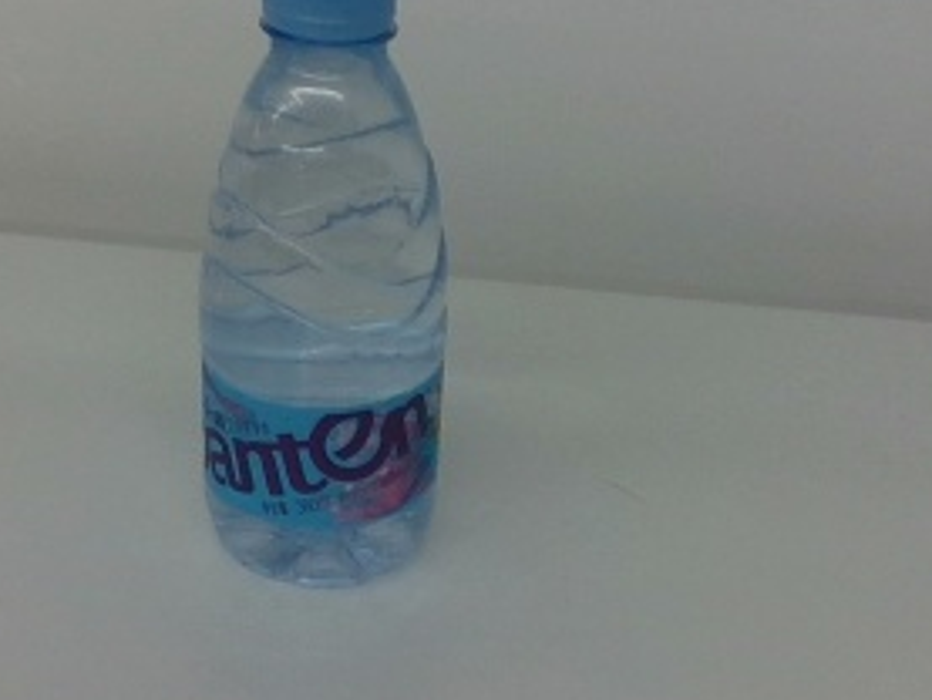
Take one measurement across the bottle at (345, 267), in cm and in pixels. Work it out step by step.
Physical span ≈ 6.0 cm
Edge pixels: (203, 267), (445, 267)
Apparent span = 445 − 203 = 242 px
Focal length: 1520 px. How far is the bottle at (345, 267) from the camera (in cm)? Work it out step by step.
Depth = focal length × physical span / apparent span = 1520 × 6.0 / 242 = 37.7 cm
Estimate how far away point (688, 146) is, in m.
0.608
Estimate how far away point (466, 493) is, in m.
0.458
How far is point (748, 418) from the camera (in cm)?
51.1
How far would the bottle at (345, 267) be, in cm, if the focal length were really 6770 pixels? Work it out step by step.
Depth = focal length × physical span / apparent span = 6770 × 6.0 / 242 = 167.9 cm
